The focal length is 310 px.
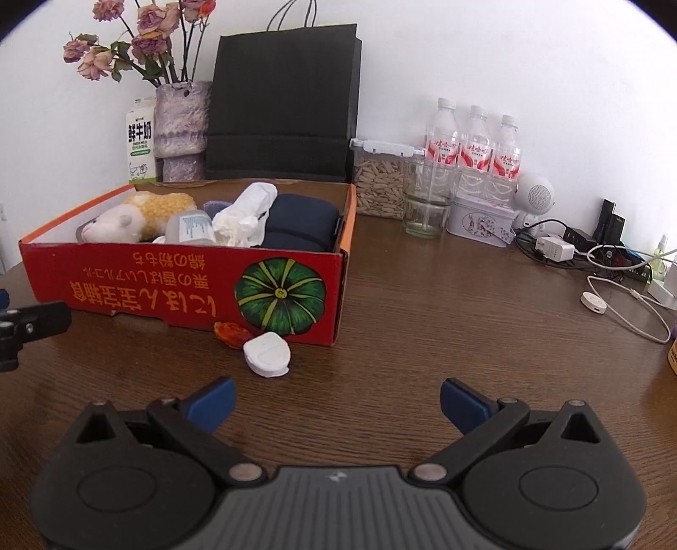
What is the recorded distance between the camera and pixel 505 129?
0.445 m

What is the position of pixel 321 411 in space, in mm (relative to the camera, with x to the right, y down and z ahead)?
(-11, 59, 170)

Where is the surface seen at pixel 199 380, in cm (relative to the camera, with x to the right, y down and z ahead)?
(-8.7, 4.7, 17.7)

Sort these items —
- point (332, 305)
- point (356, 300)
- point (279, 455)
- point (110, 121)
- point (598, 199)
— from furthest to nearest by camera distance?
point (110, 121)
point (598, 199)
point (356, 300)
point (332, 305)
point (279, 455)

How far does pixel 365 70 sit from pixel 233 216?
0.440m

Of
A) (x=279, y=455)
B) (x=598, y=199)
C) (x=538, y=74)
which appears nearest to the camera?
(x=279, y=455)

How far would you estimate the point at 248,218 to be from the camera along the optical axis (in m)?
0.233

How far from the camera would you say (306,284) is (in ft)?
0.619

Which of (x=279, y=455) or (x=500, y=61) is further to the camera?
(x=500, y=61)

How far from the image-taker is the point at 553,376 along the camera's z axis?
8.00 inches

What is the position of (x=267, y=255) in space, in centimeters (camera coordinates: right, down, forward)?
(-4.2, -2.9, 17.8)

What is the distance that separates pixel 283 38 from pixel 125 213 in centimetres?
37.6

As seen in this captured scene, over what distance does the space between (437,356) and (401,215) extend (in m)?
0.332

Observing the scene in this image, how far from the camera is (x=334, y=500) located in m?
0.048

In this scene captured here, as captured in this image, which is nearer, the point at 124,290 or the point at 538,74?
the point at 124,290

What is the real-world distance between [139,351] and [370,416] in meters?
0.164

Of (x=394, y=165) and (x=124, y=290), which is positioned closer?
(x=124, y=290)

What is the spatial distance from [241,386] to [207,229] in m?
0.119

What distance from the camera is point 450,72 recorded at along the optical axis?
431mm

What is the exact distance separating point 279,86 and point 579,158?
23.40 inches

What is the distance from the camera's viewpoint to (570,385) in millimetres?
194

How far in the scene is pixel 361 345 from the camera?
22.1 cm

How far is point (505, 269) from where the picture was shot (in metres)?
0.375
